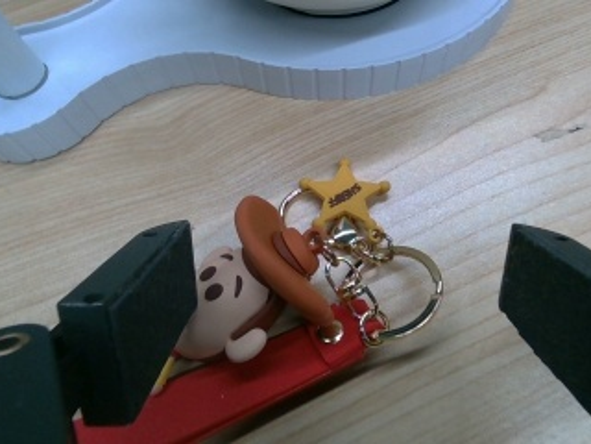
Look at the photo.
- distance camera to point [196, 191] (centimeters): 14.3
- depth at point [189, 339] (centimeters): 10.3
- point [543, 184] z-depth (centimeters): 13.2
